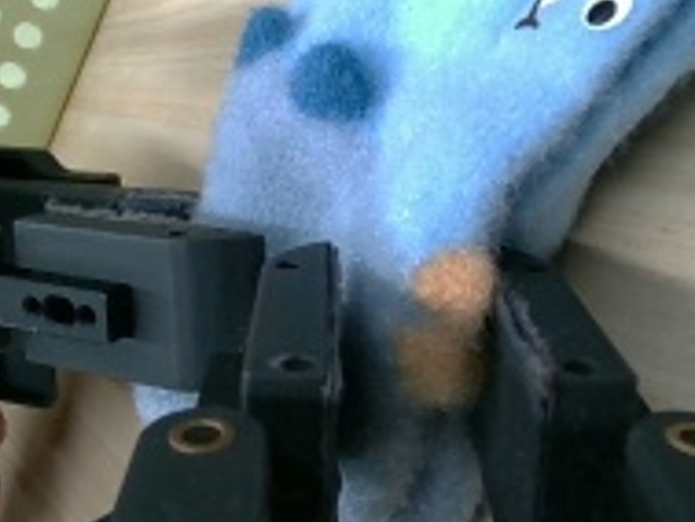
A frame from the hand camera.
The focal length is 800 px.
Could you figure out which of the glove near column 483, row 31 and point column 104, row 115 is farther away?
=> point column 104, row 115
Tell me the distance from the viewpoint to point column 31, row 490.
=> about 0.223 metres
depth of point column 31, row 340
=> about 0.127 metres
